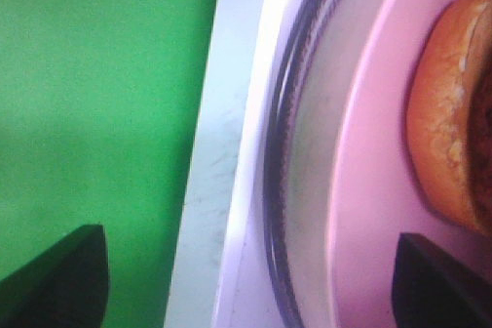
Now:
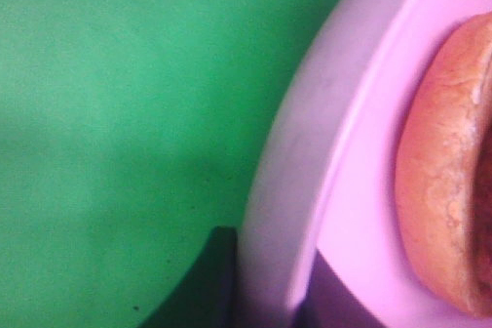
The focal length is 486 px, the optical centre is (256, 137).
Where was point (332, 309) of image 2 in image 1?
on the gripper
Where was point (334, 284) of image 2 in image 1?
on the gripper
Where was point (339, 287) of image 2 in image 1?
on the gripper
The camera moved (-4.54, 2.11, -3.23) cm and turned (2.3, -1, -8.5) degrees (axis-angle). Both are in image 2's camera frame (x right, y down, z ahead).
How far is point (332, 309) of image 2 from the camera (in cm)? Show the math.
In image 1: it moves with the camera, so can't triangulate
Depth by eye ≈ 8.1 cm
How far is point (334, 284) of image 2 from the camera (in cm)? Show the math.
In image 1: it moves with the camera, so can't triangulate
Depth by eye ≈ 8.9 cm
